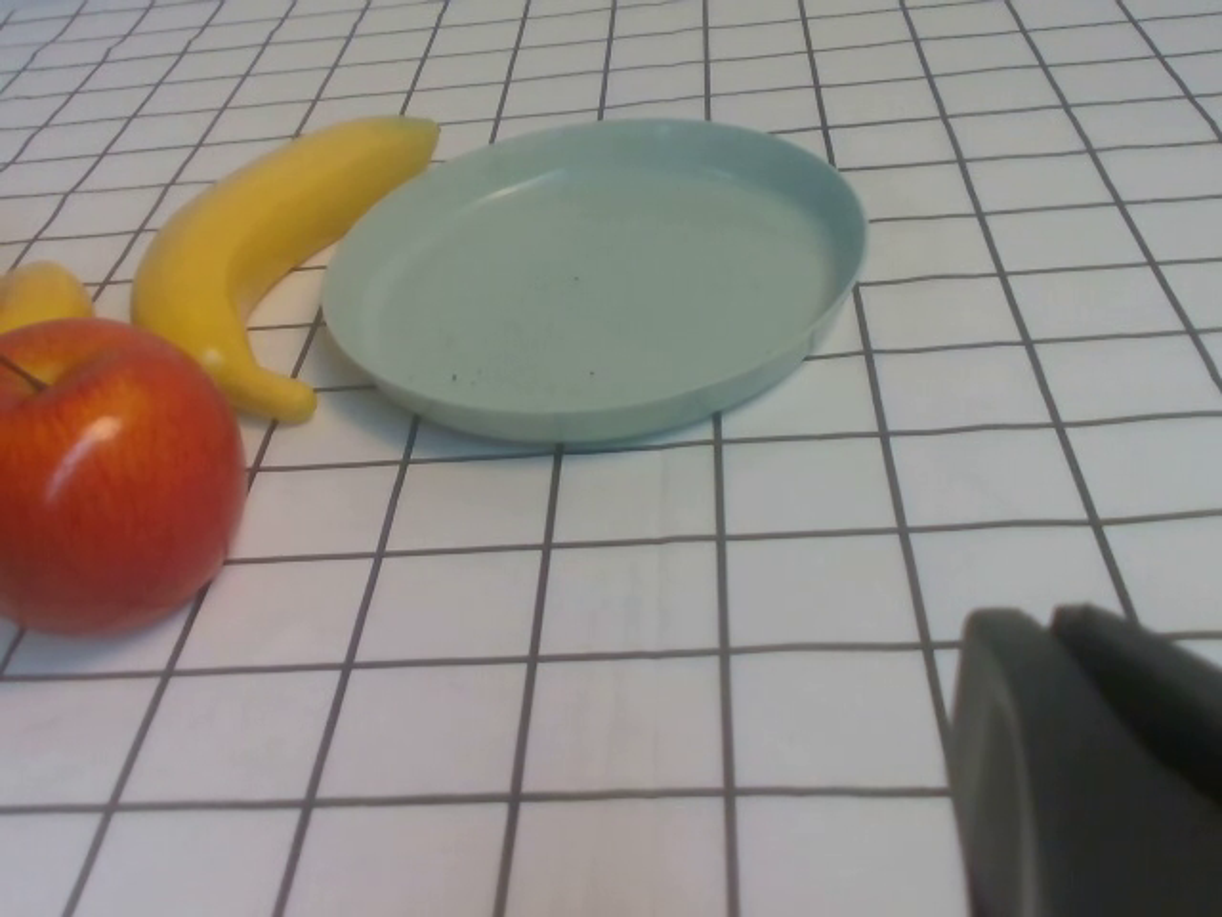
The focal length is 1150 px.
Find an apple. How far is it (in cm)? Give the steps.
Position in the image: (121, 444)
Edge pixels: (123, 323), (123, 629)
Size in the image = 629 − 323 = 306 px
Actual size ≈ 8.1 cm
Distance = focal length × actual size / size in the image = 1150 × 8.1 / 306 = 30.4 cm
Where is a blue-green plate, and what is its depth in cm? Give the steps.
Position in the image: (604, 281)
Edge pixels: (323, 305), (861, 260)
Size in the image = √((861 − 323)² + (305 − 260)²) = 540 px
Actual size ≈ 18.1 cm
Distance = focal length × actual size / size in the image = 1150 × 18.1 / 540 = 38.5 cm
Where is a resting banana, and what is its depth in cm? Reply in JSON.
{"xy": [281, 209], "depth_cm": 42.7}
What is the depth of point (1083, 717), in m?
0.092
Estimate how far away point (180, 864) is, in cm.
26.0
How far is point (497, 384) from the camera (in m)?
0.372
